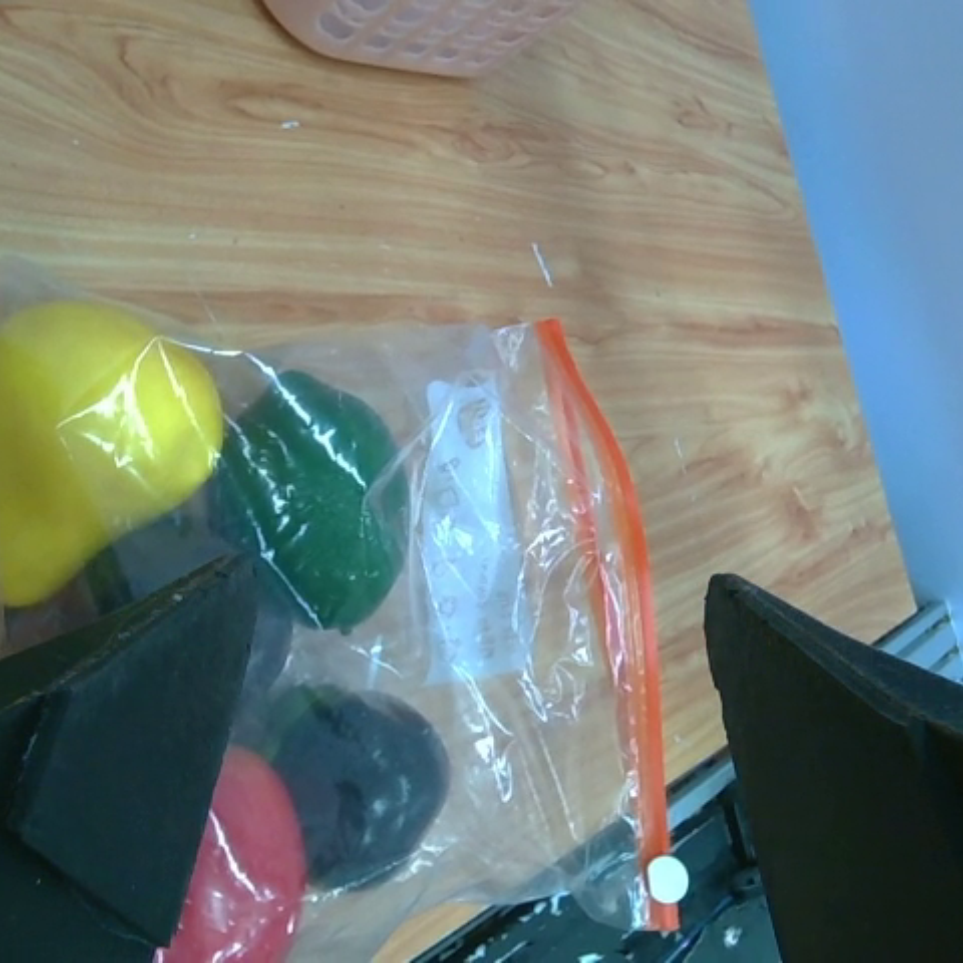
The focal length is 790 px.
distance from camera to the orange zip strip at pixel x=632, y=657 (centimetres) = 29.2
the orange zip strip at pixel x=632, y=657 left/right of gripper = right
